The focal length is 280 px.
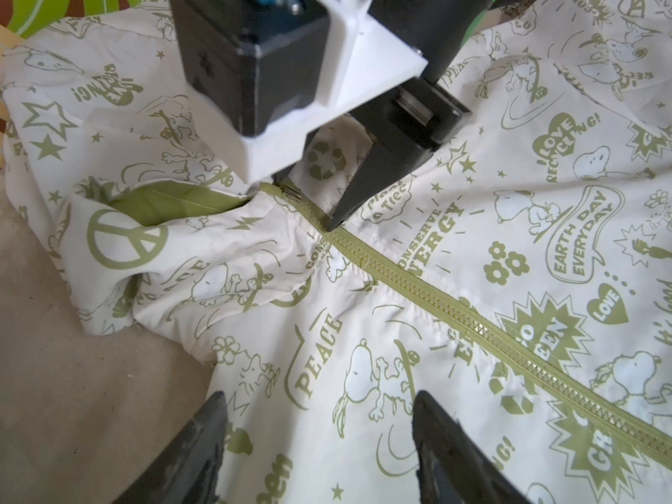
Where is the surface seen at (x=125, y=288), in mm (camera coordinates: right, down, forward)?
(-127, 20, 163)

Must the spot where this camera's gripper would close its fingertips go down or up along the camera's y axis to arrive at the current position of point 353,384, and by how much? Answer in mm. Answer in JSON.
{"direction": "down", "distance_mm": 24}

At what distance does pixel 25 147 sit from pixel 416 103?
21.3 cm

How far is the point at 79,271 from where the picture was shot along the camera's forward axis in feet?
0.467

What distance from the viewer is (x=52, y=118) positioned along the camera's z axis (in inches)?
6.26

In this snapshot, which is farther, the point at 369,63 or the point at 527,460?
the point at 527,460

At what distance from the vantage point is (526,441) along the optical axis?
6.91 inches

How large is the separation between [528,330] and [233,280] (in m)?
0.198

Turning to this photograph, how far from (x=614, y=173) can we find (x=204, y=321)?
32.8cm

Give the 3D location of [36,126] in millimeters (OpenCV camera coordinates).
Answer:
(-174, -68, 153)

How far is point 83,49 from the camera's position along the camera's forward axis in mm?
202

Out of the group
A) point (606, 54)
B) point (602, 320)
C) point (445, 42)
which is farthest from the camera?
point (606, 54)

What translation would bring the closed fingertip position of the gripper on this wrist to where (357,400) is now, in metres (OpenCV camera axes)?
(0.018, 0.033, 0.074)

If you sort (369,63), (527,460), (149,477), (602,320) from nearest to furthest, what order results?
1. (149,477)
2. (369,63)
3. (527,460)
4. (602,320)

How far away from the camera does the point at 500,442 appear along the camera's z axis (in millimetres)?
174

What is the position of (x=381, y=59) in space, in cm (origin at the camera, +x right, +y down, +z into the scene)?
(1.7, -6.7, 10.5)

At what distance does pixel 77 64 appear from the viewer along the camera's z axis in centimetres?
19.5

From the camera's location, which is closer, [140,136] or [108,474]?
[108,474]

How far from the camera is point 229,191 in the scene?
186 mm

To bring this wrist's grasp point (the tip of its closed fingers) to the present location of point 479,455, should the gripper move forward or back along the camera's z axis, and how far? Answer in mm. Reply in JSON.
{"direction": "back", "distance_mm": 26}

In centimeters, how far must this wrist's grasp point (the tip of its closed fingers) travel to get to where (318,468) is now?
7.7

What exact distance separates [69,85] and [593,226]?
1.258 feet

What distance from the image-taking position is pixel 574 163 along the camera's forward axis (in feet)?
0.786

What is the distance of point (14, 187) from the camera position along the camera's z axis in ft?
0.565

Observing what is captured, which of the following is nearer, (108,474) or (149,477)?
(149,477)

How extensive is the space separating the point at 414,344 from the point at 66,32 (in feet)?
1.091
